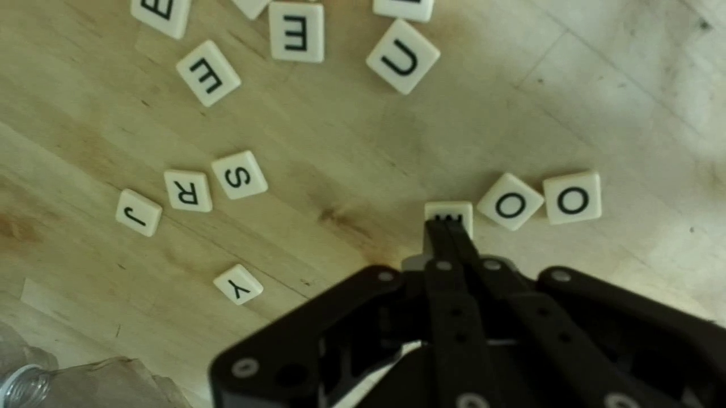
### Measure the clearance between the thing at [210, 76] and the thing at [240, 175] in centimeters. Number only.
2.2

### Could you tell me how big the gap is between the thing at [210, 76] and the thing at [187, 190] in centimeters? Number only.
3.2

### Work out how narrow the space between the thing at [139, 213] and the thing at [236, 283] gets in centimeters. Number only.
3.6

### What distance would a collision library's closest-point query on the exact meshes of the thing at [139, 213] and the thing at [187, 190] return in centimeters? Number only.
0.9

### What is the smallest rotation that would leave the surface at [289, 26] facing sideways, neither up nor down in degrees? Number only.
88

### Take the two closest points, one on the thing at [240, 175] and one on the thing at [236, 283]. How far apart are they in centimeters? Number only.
4.0

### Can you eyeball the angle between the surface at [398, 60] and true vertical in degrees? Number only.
89

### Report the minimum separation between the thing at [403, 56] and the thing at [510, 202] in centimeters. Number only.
4.9

